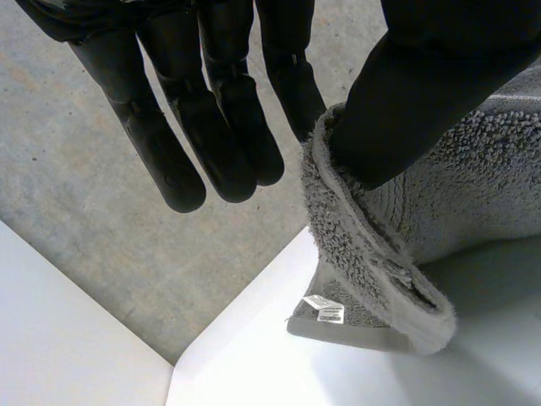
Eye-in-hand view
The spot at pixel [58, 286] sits 59.7 cm from the camera.
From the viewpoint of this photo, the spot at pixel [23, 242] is 61.8 cm away.
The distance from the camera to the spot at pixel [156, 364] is 63.2 cm.
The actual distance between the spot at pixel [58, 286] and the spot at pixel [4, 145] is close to 28.1 cm.
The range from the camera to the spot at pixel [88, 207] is 64.2 cm.
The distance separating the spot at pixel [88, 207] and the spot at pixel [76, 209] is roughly 2.2 cm.
